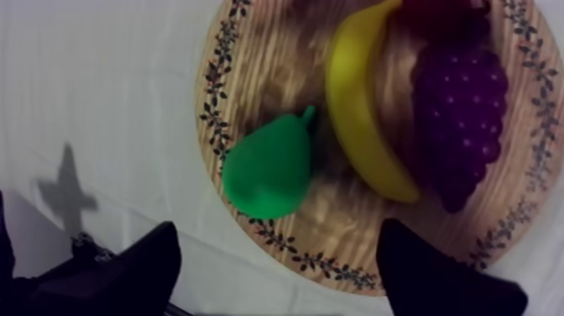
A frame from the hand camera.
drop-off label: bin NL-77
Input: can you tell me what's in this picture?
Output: a robot gripper's dark fingers reach toward a round board with a leafy border, holding a green pear, a yellow banana, a bunch of purple grapes and something dark red at the top edge.
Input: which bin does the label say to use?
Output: the label says bin NL-77.
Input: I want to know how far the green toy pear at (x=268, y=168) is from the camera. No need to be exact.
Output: 0.22 m.
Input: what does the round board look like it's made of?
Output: it looks like wood, since you can see the grain.
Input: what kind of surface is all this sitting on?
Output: it's on a pale, whitish surface that looks like a cloth with creases in it.
